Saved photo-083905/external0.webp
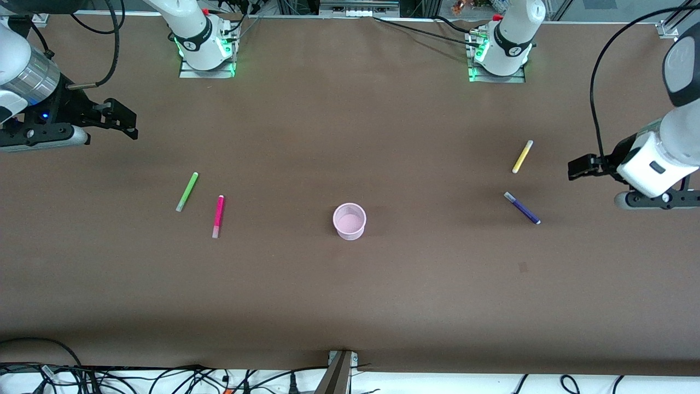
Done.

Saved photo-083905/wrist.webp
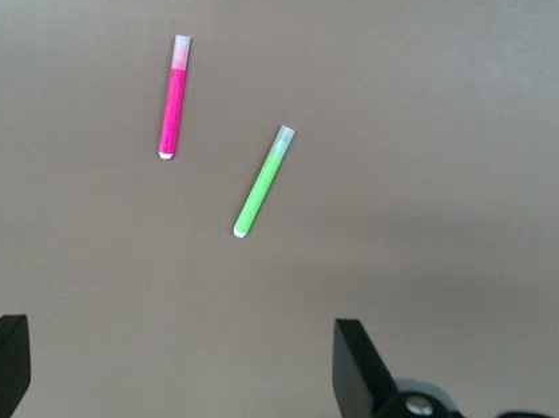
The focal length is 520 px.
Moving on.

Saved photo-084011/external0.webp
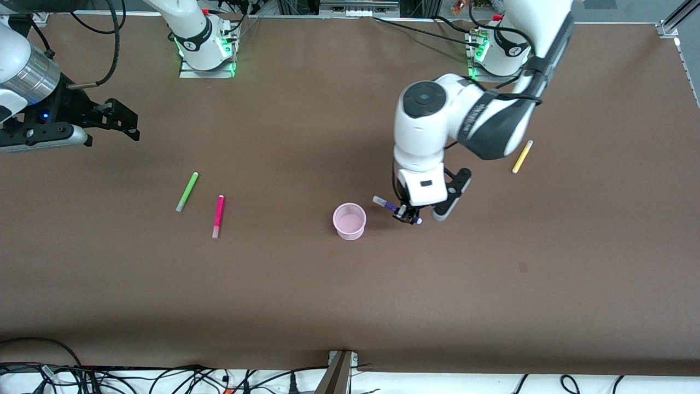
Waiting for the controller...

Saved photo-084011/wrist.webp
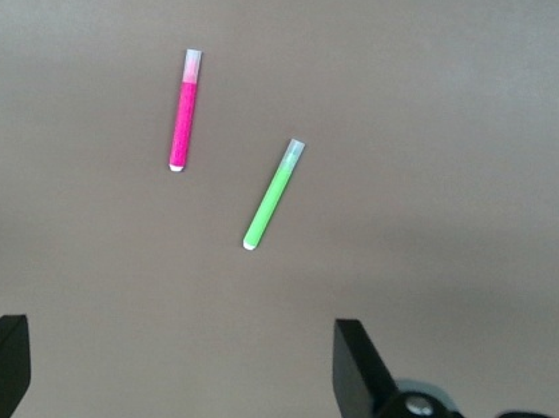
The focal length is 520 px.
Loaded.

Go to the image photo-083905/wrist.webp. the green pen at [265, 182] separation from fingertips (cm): 40.2
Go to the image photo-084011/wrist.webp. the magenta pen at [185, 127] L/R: left
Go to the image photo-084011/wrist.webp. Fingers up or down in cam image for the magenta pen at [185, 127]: up
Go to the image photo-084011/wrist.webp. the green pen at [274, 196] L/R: right
